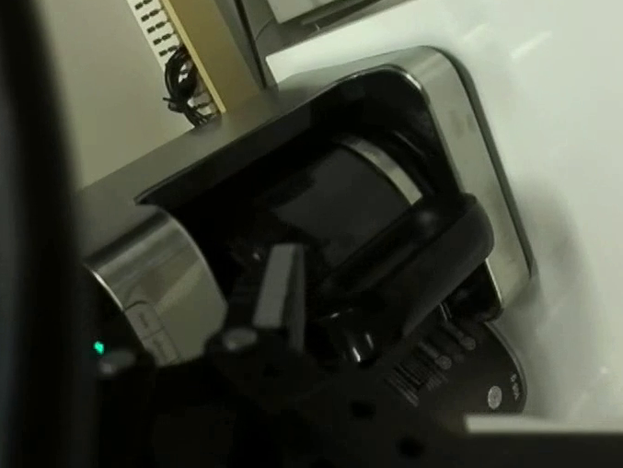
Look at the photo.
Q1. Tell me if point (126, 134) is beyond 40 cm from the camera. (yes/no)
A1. yes

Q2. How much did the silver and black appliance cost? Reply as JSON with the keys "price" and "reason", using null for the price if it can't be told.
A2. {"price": null, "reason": "The photo doesn't show what the appliance cost."}

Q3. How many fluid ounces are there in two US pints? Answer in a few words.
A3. 32 fluid ounces

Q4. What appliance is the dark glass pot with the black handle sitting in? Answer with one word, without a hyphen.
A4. Coffeemaker

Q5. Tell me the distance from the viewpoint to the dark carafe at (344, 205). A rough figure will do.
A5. 42 cm

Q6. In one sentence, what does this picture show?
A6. A tilted close-up shows a silver and black coffee maker with a dark pot in it, on a white surface, with dark gripper parts in the foreground.

